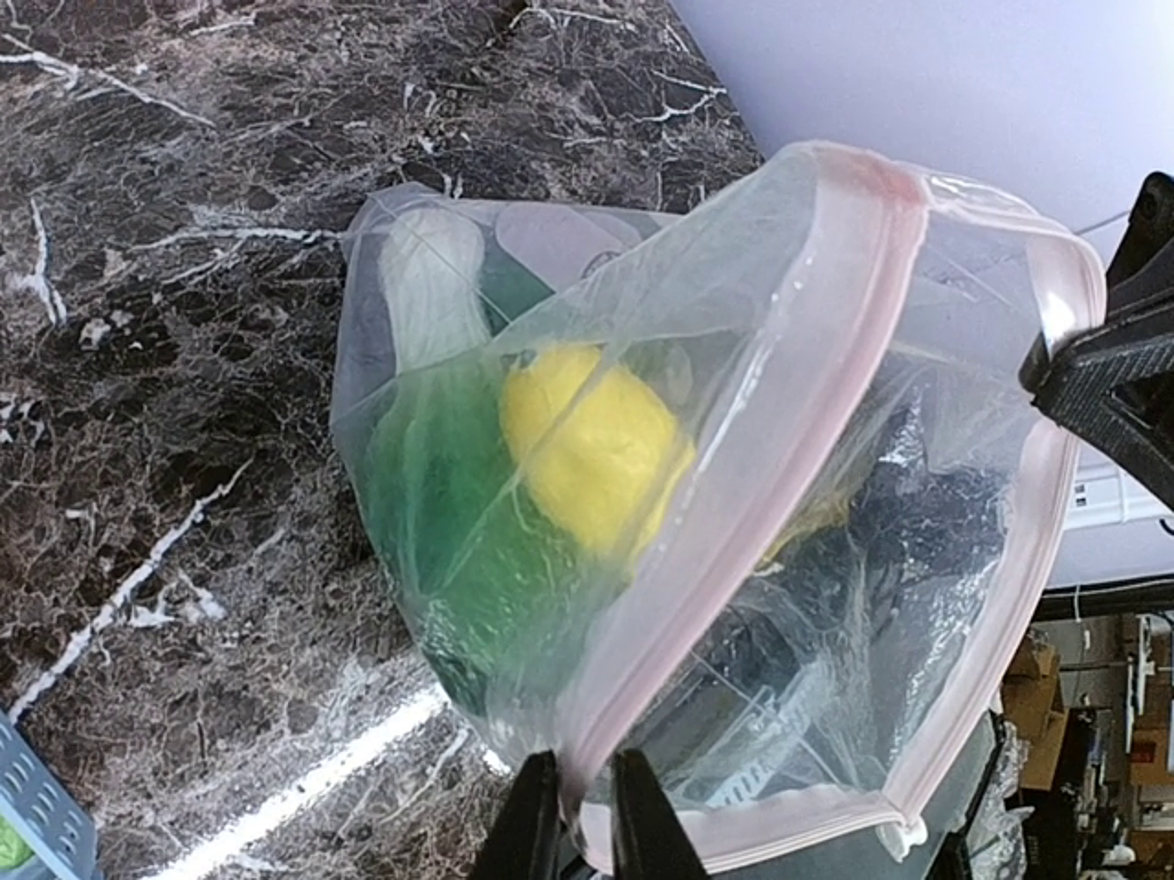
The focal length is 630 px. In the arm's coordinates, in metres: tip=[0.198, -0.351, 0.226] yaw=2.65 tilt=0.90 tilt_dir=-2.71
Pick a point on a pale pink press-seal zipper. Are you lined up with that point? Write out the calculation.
Pale pink press-seal zipper: at (719, 523)
Where the gripper would land, going straight down: (302, 660)
Error right in the picture ≈ -0.002 m
Error up in the picture ≈ 0.038 m
Picture right, in the arm's axes = (cos(yaw), sin(yaw)) = (cos(2.65), sin(2.65)) = (-0.882, 0.472)
Picture up, in the arm's axes = (-sin(yaw), cos(yaw)) = (-0.472, -0.882)
Move = error right × picture right + error up × picture up = -0.002 × (-0.882, 0.472) + 0.038 × (-0.472, -0.882) = (-0.016, -0.034) m
New position = tip + move = (0.198, -0.351) + (-0.016, -0.034) = (0.182, -0.385) m
Length of the move = √((-0.016)² + (-0.034)²) = 0.038 m
Lined up (within 0.02 m)? 0.038 ≥ 0.02, so no
